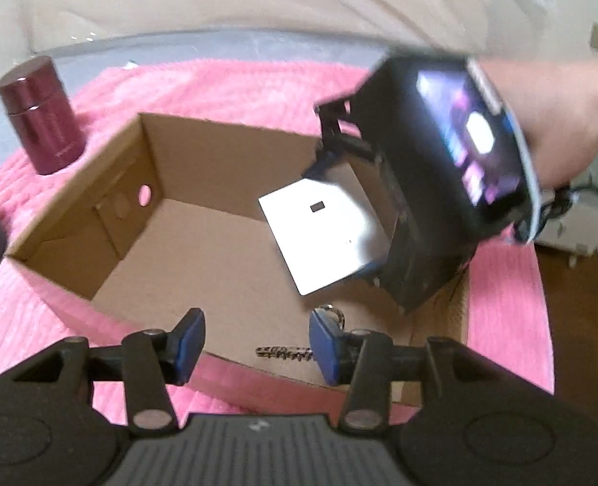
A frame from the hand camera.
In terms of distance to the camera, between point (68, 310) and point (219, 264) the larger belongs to point (219, 264).
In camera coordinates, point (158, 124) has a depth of 34.2 centimeters.
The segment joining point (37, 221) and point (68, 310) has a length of 7.9 centimeters.
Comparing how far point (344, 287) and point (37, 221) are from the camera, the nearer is point (37, 221).
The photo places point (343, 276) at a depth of 28.8 centimeters.
